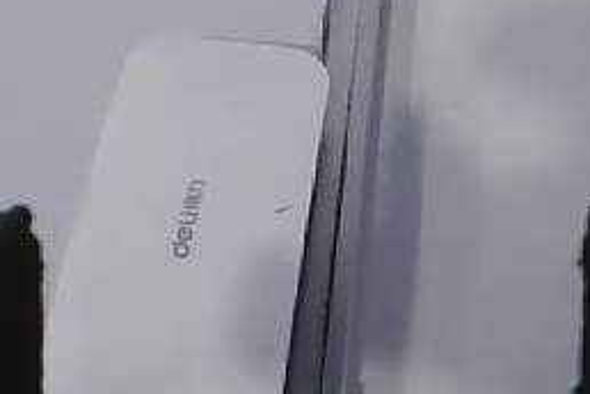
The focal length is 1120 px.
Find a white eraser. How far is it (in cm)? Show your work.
Position in the image: (170, 312)
Opposite edges: (66, 254), (295, 288)
Size in the image = sqrt((295 - 66)**2 + (288 - 254)**2) = 232 px
Actual size ~ 5.9 cm
Depth = focal length * actual size / size in the image = 1120 * 5.9 / 232 = 28.5 cm
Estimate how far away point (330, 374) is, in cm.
29.6
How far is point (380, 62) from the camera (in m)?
0.37
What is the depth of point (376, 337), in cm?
31.8
